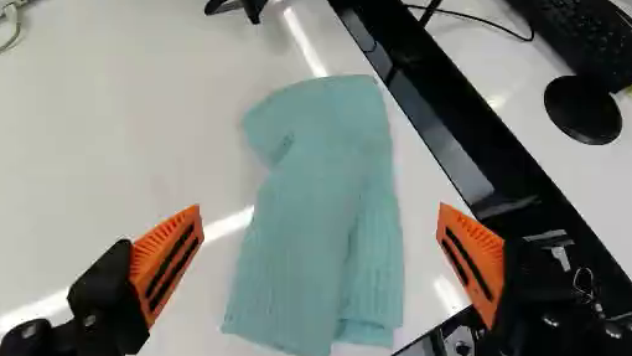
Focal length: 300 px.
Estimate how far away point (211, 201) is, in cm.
29.3
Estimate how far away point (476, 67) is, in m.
0.358
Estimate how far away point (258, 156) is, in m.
0.312
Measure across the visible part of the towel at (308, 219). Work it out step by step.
Actual size ≈ 13.3 cm
Endpoints: (253, 219), (398, 219)
Size in pixels = 398 - 253 = 145 px
